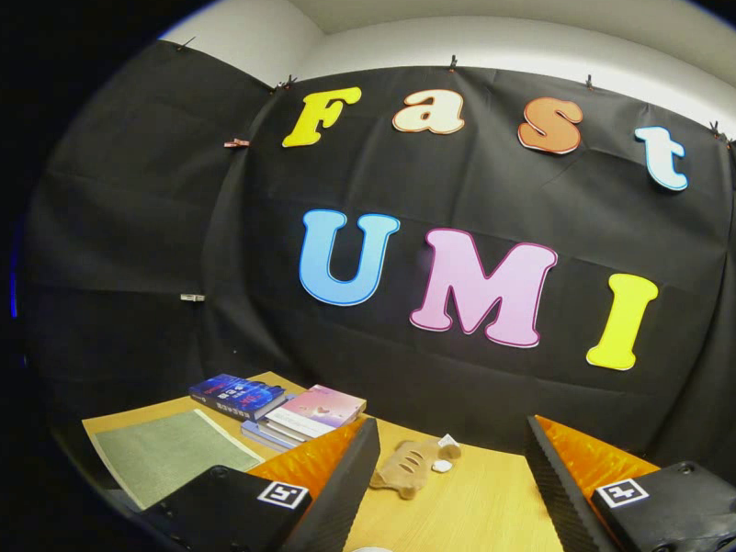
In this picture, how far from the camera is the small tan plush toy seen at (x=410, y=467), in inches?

19.0 inches

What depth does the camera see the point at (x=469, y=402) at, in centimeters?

73.6 centimeters

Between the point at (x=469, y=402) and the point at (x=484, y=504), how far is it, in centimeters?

36.9 centimeters

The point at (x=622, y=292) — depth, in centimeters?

58.8 centimeters

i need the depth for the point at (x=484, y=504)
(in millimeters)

393 millimeters

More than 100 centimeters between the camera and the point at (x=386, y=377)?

no

